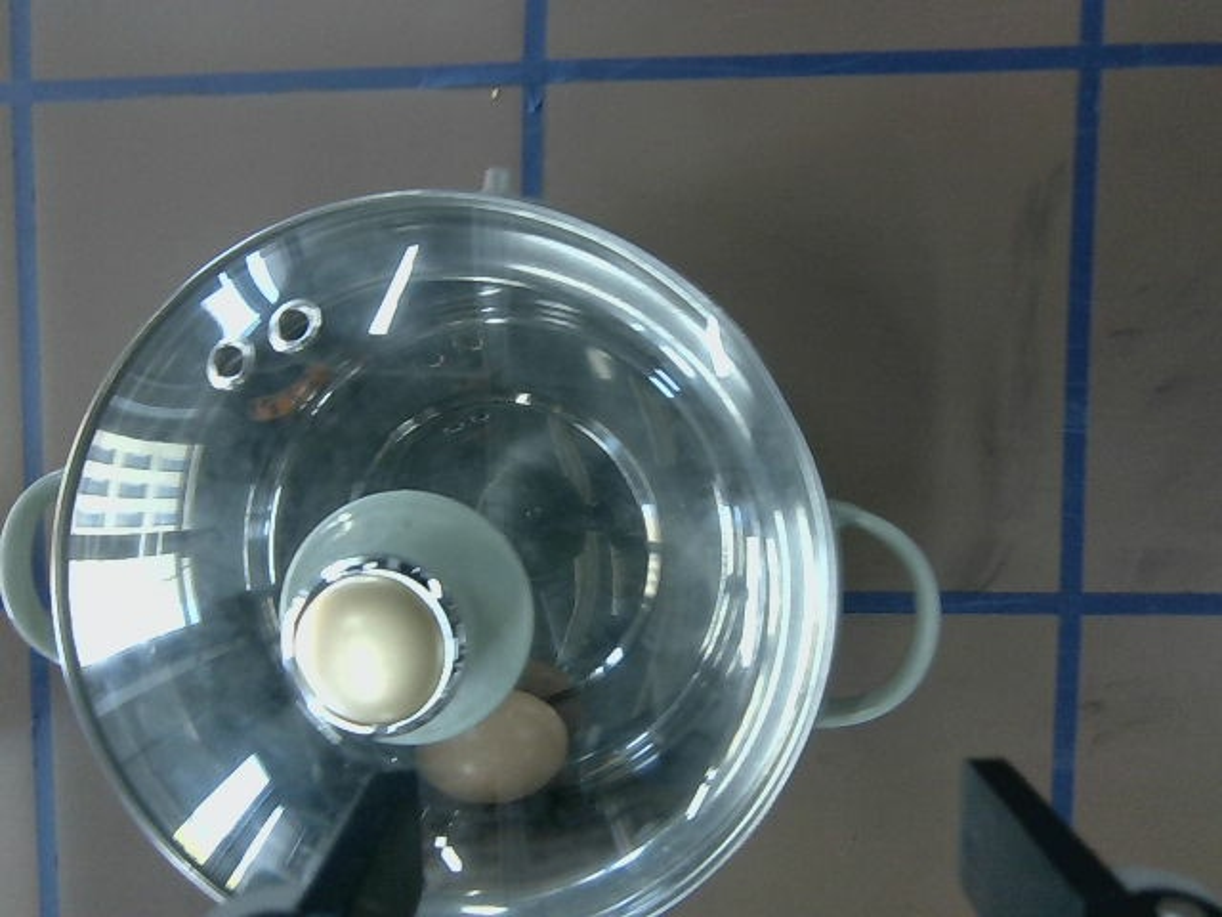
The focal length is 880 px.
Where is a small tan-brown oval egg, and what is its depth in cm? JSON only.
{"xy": [503, 759], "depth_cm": 33.4}
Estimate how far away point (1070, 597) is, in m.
0.388
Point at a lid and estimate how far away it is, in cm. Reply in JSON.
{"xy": [371, 553], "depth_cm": 23.1}
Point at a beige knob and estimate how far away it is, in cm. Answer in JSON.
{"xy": [371, 639], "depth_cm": 22.0}
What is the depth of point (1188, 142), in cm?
37.5
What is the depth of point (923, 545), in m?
0.391
